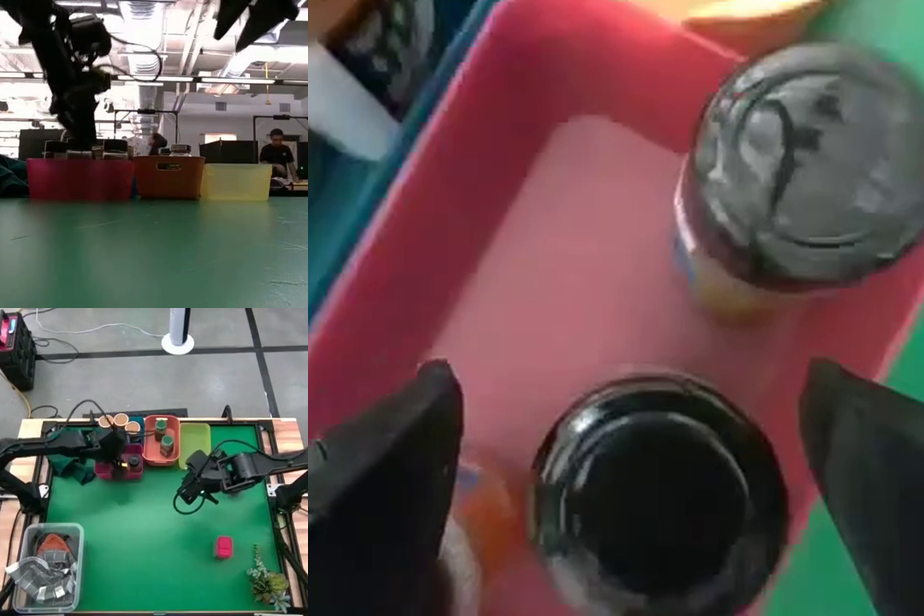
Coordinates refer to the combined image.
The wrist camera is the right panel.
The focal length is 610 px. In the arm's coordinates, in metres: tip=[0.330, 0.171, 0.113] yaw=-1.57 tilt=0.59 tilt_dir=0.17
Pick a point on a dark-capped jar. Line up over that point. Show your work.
Dark-capped jar: pixel (661, 496)
Going straight down, the gripper lands at: (630, 393)
Error right in the image ≈ 0.005 m
Error up in the image ≈ -0.017 m
Image right, in the arm's axes = (cos(yaw), sin(yaw)) = (cos(-1.57), sin(-1.57)) = (0.001, -1.000)
Image up, in the arm's axes = (-sin(yaw), cos(yaw)) = (1.000, 0.001)
Move = error right × image right + error up × image up = 0.005 × (0.001, -1.000) + (-0.017) × (1.000, 0.001) = (-0.017, -0.005) m
New position = tip + move = (0.330, 0.171) + (-0.017, -0.005) = (0.313, 0.166) m
Distance to move = √((-0.017)² + (-0.005)²) = 0.018 m
Lined up before moving (within 0.02 m)? 0.018 < 0.02, so yes
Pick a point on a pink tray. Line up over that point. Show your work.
Pink tray: pixel (551, 206)
Going straight down, the gripper lands at: (630, 393)
Error right in the image ≈ -0.029 m
Error up in the image ≈ 0.072 m
Image right, in the arm's axes = (cos(yaw), sin(yaw)) = (cos(-1.57), sin(-1.57)) = (0.001, -1.000)
Image up, in the arm's axes = (-sin(yaw), cos(yaw)) = (1.000, 0.001)
Move = error right × image right + error up × image up = -0.029 × (0.001, -1.000) + 0.072 × (1.000, 0.001) = (0.072, 0.029) m
New position = tip + move = (0.330, 0.171) + (0.072, 0.029) = (0.402, 0.200) m
Distance to move = √(0.072² + 0.029²) = 0.078 m
Lined up before moving (within 0.02 m)? 0.078 ≥ 0.02, so no
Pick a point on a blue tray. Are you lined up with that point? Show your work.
Blue tray: pixel (436, 55)
Going straight down, the gripper lands at: (630, 393)
Error right in the image ≈ -0.055 m
Error up in the image ≈ 0.101 m
Image right, in the arm's axes = (cos(yaw), sin(yaw)) = (cos(-1.57), sin(-1.57)) = (0.001, -1.000)
Image up, in the arm's axes = (-sin(yaw), cos(yaw)) = (1.000, 0.001)
Move = error right × image right + error up × image up = -0.055 × (0.001, -1.000) + 0.101 × (1.000, 0.001) = (0.101, 0.055) m
New position = tip + move = (0.330, 0.171) + (0.101, 0.055) = (0.431, 0.226) m
Distance to move = √(0.101² + 0.055²) = 0.115 m
Lined up (within 0.02 m)? 0.115 ≥ 0.02, so no
